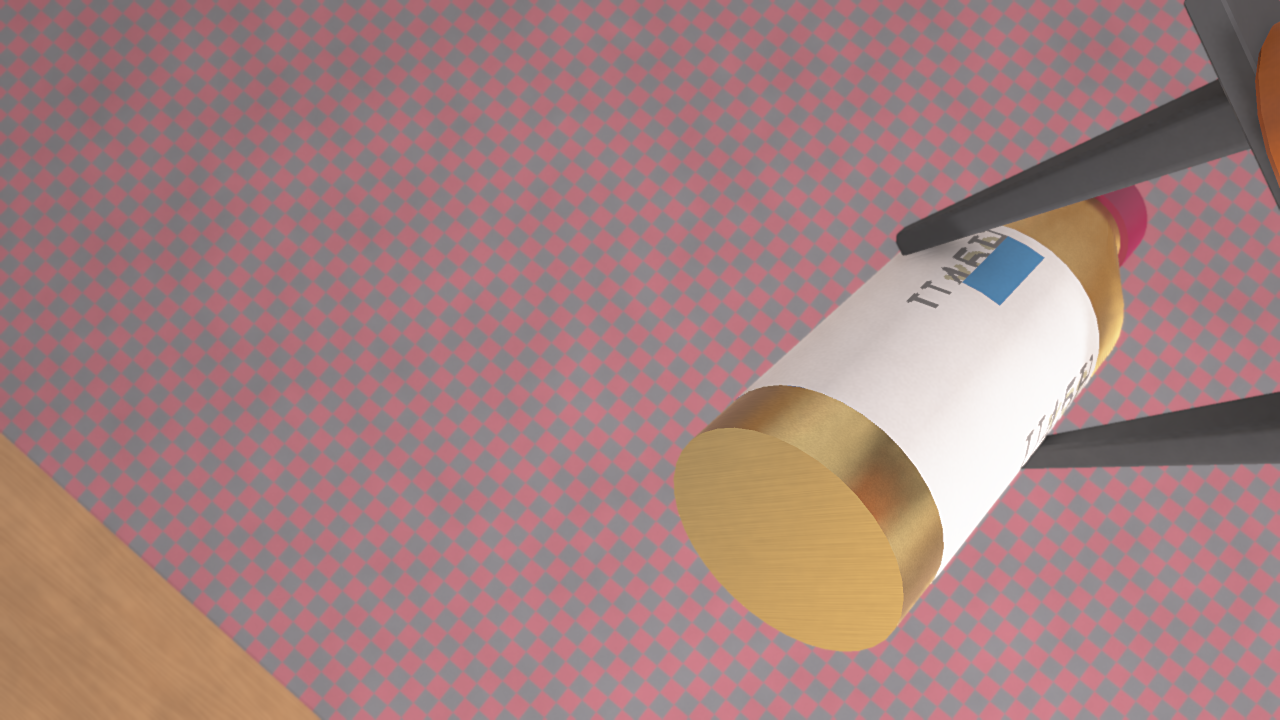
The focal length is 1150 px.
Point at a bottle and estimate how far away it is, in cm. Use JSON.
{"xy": [904, 421], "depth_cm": 20.8}
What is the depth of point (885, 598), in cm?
20.5
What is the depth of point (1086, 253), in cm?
25.3
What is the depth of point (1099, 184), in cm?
21.1
